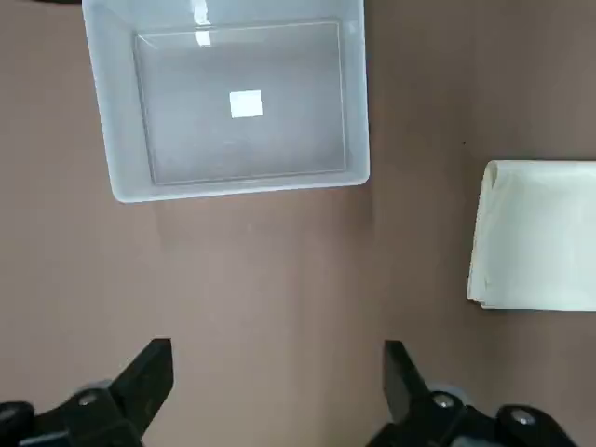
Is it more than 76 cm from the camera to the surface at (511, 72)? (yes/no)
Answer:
no
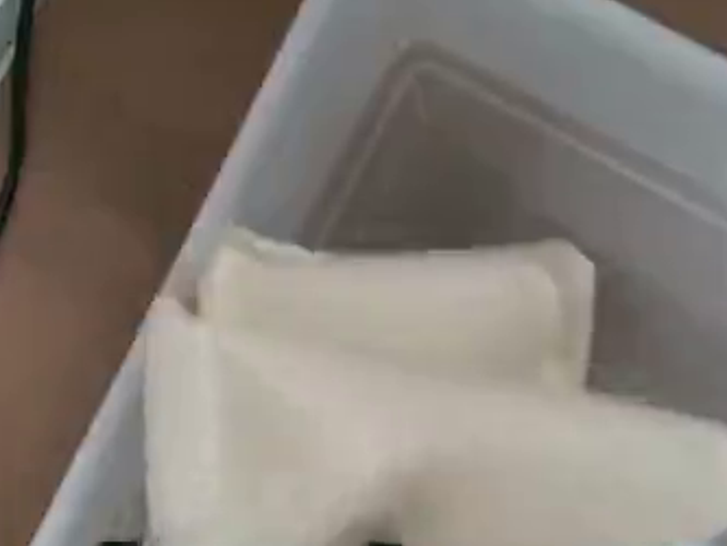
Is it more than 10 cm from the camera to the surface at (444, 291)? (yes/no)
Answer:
yes
